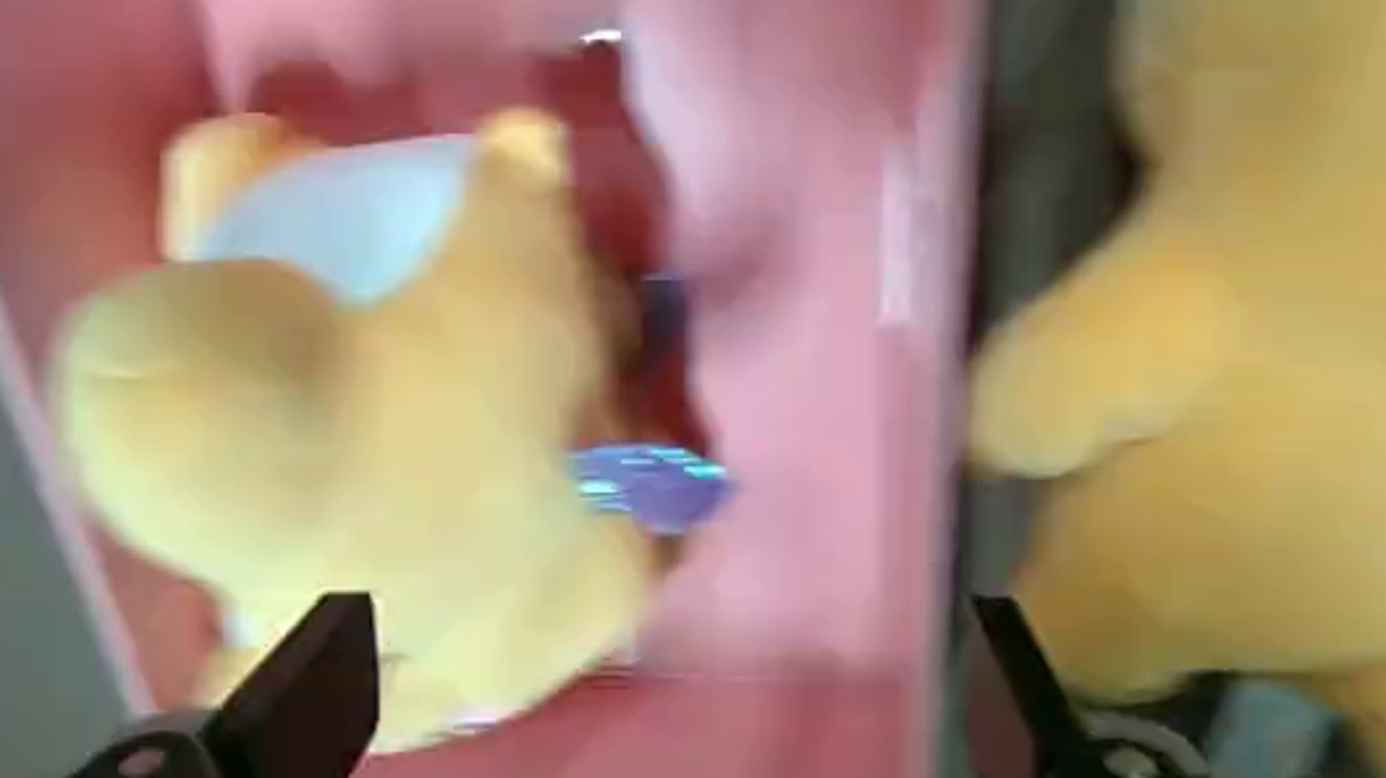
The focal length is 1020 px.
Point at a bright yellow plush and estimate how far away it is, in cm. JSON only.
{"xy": [286, 441], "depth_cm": 19.0}
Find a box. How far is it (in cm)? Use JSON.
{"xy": [797, 14], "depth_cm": 30.5}
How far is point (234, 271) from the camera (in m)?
0.193
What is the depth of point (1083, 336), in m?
0.195
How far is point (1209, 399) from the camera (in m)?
0.200
